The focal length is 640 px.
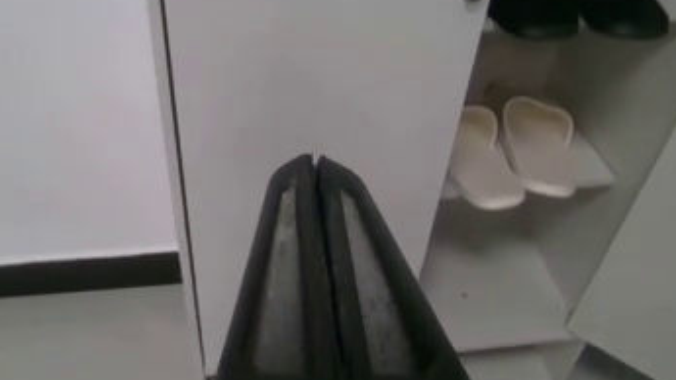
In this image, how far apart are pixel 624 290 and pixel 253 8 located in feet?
1.843

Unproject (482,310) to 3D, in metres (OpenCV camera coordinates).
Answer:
(0.189, 0.161, 0.887)

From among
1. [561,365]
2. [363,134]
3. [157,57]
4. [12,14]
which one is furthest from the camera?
[561,365]

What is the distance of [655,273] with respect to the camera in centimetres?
75.1

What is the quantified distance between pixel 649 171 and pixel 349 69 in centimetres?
37.9

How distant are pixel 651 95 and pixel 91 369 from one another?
796mm

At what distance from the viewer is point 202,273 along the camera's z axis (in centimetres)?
62.3

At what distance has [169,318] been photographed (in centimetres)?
98.4

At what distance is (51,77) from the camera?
75.4 centimetres

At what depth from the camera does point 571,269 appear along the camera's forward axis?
87.6 cm

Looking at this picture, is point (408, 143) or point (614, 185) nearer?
point (408, 143)

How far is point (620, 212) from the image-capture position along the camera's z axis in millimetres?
766

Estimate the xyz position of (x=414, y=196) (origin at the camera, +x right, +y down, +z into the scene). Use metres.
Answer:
(0.070, 0.007, 0.627)

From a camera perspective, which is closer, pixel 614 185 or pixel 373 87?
pixel 373 87

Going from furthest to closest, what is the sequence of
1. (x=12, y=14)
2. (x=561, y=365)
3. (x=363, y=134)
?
(x=561, y=365)
(x=12, y=14)
(x=363, y=134)

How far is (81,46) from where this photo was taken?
28.99 inches

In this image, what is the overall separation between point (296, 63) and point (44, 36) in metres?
0.392

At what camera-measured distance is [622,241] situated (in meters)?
0.748

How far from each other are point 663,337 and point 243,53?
0.606 m

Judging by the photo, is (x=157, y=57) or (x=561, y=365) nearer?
(x=157, y=57)

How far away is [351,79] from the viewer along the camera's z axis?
516 millimetres

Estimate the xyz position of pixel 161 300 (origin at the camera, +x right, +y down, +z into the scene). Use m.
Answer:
(-0.284, 0.177, 1.005)

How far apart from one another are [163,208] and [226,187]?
40.1 centimetres
